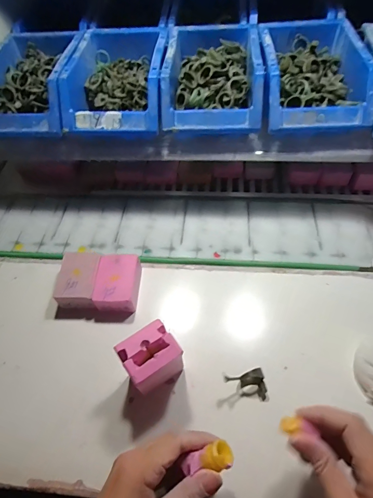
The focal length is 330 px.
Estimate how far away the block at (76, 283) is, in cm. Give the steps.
Endpoints: (77, 252), (77, 308)
Physical size ≈ 7.3 cm
Apparent size = 308 − 252 = 56 px
Distance from the camera = focal length × physical size ÷ apparent size = 330 × 7.3 ÷ 56 = 43.0 cm
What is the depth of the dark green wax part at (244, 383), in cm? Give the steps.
Endpoints: (224, 381), (264, 381)
Physical size ≈ 4.2 cm
Apparent size = 264 − 224 = 40 px
Distance from the camera = focal length × physical size ÷ apparent size = 330 × 4.2 ÷ 40 = 34.6 cm
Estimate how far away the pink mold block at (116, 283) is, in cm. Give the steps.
Endpoints: (116, 254), (116, 312)
Physical size ≈ 7.4 cm
Apparent size = 312 − 254 = 58 px
Distance from the camera = focal length × physical size ÷ apparent size = 330 × 7.4 ÷ 58 = 42.1 cm
